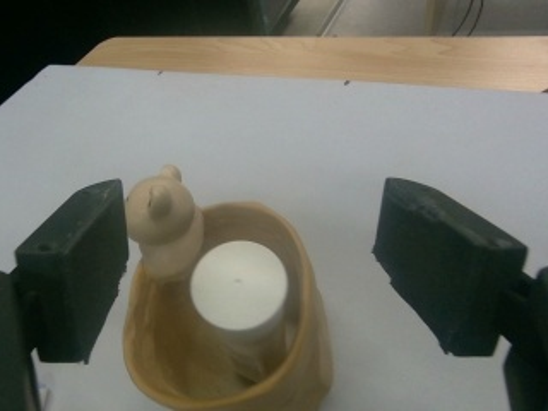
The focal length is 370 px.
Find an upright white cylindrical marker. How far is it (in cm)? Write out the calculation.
Pixel: (237, 285)
Opposite edges: (215, 328), (286, 281)
Span in pixels = √((286 - 215)² + (328 - 281)²) = 85 px
Physical span ≈ 2.3 cm
Depth = focal length × physical span / span in pixels = 370 × 2.3 / 85 = 10.0 cm
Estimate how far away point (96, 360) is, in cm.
20.8
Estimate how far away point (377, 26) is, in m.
1.443
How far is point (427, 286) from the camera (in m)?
0.084
